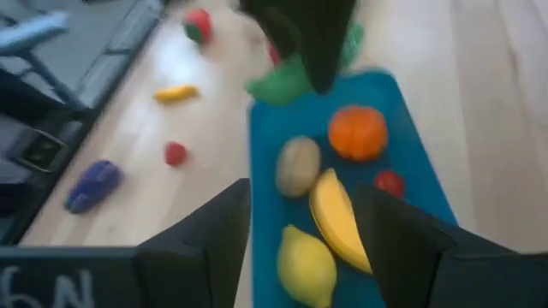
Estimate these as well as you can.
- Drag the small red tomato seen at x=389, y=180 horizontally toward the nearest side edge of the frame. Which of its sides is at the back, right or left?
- Left
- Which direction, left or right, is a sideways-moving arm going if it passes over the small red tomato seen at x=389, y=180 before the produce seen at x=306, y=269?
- Left
